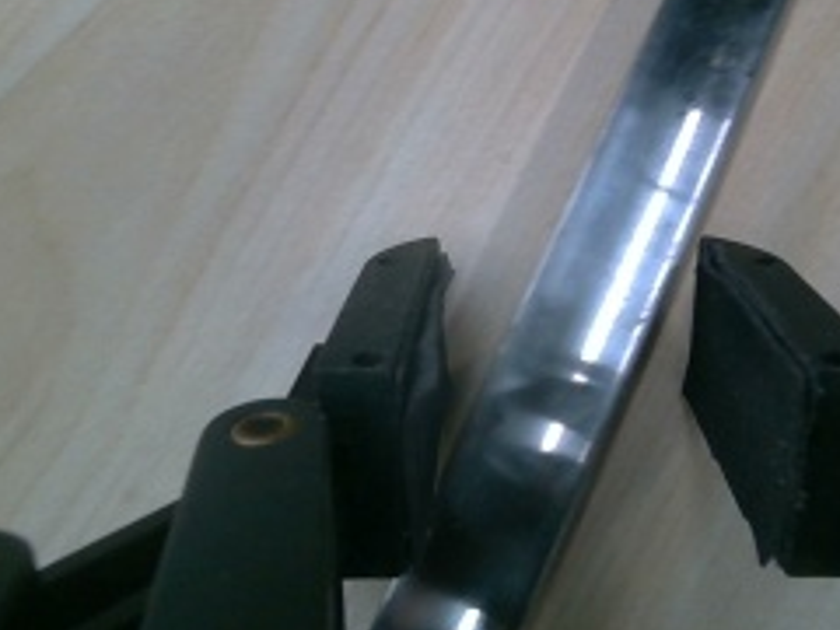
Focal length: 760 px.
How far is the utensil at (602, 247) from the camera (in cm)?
9.7
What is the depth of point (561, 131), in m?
0.12
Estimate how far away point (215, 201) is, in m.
0.12
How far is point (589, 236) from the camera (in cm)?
9.7
